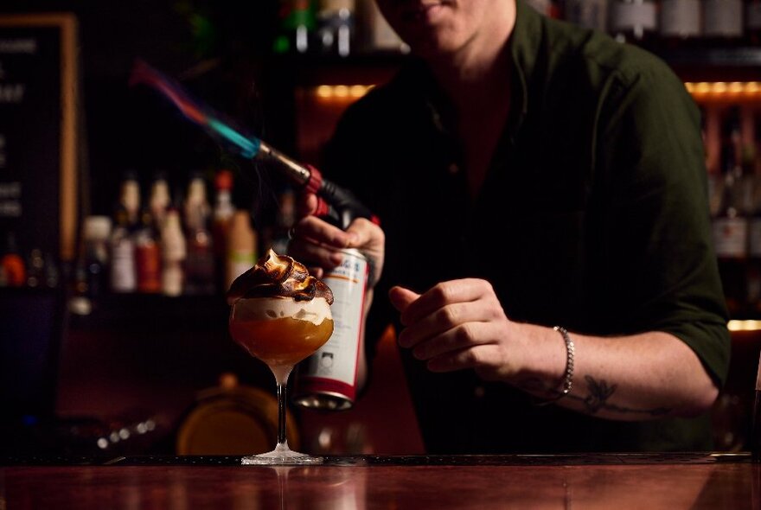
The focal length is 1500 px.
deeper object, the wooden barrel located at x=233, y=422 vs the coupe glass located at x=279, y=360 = wooden barrel
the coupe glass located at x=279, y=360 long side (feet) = 0.5
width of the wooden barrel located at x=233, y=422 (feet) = 0.6
